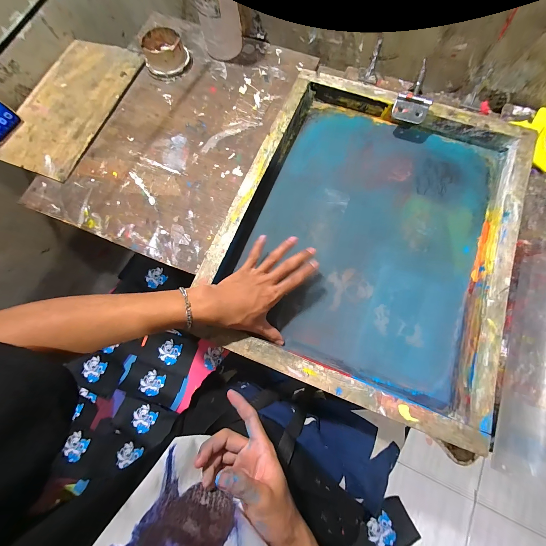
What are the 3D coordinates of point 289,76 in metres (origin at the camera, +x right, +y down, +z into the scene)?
(0.037, -0.436, 0.544)

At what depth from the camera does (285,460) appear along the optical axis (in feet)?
1.18

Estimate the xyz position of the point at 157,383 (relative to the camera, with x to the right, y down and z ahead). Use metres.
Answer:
(-0.455, 0.433, 0.963)

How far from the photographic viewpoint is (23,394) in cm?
20.7

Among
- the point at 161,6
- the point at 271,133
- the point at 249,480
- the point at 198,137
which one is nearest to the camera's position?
the point at 249,480

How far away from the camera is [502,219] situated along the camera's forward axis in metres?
0.40

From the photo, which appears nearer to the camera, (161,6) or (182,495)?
(182,495)

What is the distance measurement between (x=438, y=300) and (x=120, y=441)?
1.14 meters

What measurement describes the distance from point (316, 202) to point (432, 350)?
0.31 metres

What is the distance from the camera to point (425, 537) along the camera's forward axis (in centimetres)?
80.2

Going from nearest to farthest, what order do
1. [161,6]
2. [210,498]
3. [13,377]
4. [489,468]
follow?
1. [13,377]
2. [210,498]
3. [161,6]
4. [489,468]

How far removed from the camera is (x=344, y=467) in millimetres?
389

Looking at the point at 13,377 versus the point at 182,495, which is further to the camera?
the point at 182,495

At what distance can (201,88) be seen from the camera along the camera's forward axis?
54.1cm

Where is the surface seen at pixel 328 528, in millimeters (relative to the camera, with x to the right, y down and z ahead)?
(82, 377, 361)

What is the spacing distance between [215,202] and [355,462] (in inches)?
19.88

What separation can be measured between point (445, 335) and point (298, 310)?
236 millimetres

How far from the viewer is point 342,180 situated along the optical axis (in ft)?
1.54

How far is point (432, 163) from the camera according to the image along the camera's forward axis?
47.4cm

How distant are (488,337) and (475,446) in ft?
0.47

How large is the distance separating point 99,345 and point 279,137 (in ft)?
1.40

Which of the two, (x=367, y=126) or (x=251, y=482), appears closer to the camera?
(x=251, y=482)

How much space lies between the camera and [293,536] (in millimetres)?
261
